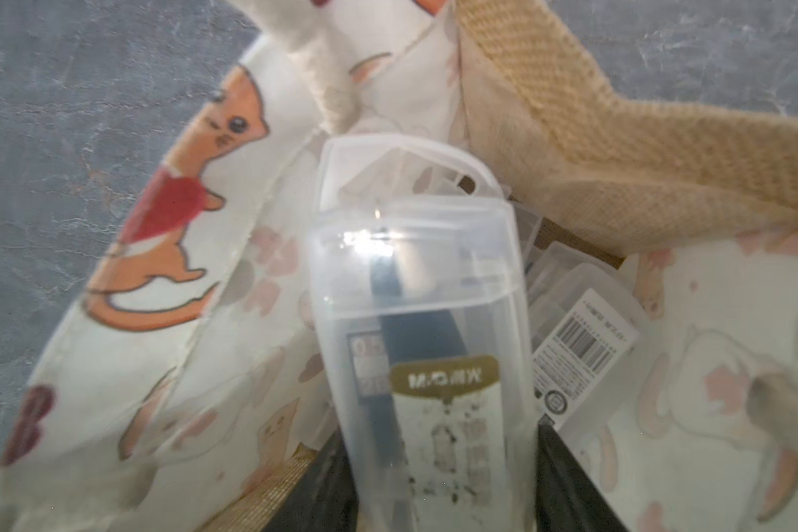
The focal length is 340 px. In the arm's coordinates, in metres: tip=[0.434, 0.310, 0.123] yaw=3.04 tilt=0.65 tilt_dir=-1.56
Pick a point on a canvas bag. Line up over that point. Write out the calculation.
Canvas bag: pixel (145, 437)
Where the gripper would land: (461, 377)
Error right in the image ≈ -0.085 m
Error up in the image ≈ 0.001 m
Image right, in the arm's axes = (cos(yaw), sin(yaw)) = (cos(3.04), sin(3.04)) = (-0.995, 0.101)
Image up, in the arm's axes = (-sin(yaw), cos(yaw)) = (-0.101, -0.995)
Move = error right × image right + error up × image up = -0.085 × (-0.995, 0.101) + 0.001 × (-0.101, -0.995) = (0.084, -0.010) m
Target = tip + move = (0.434, 0.310) + (0.084, -0.010) = (0.518, 0.300) m
Distance to move = √(0.084² + (-0.010)²) = 0.085 m
Already lined up (within 0.02 m)? 0.085 ≥ 0.02, so no
